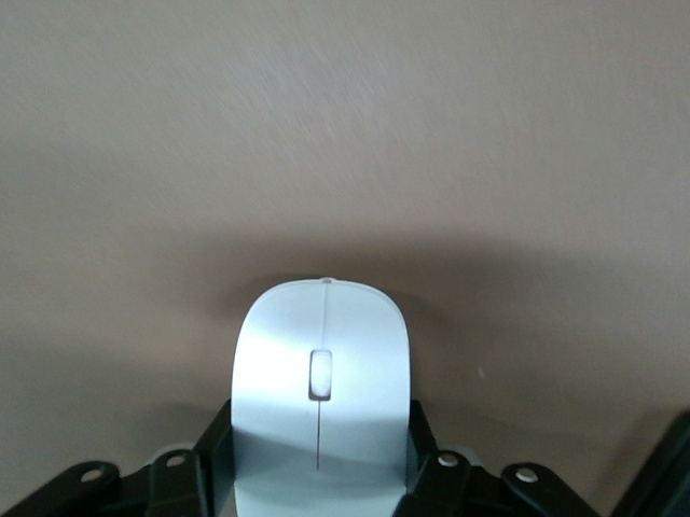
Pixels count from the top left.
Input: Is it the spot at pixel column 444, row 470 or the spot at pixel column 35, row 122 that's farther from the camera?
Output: The spot at pixel column 35, row 122.
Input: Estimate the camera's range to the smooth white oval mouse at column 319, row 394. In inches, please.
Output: About 5 inches.
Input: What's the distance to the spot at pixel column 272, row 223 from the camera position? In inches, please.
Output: About 6 inches.
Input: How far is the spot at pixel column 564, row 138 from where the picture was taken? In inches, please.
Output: About 5 inches.
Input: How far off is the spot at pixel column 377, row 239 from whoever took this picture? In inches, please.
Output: About 6 inches.
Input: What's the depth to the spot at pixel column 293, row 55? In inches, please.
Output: About 5 inches.
